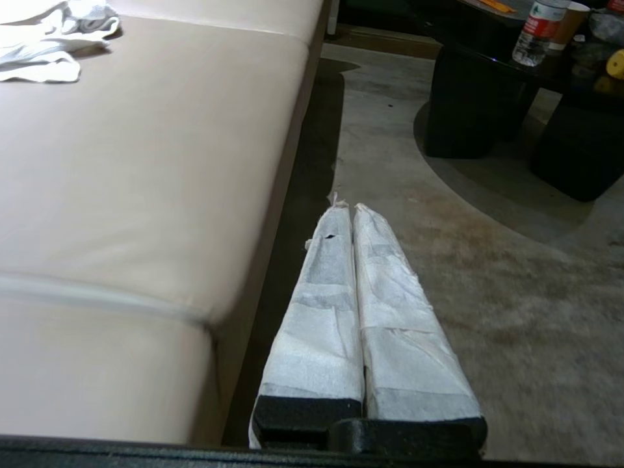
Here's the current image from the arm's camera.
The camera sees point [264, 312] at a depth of 0.883 m.
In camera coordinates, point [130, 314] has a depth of 0.357 m.
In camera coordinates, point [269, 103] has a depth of 0.670 m.
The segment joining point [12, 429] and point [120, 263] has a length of 0.159 m.
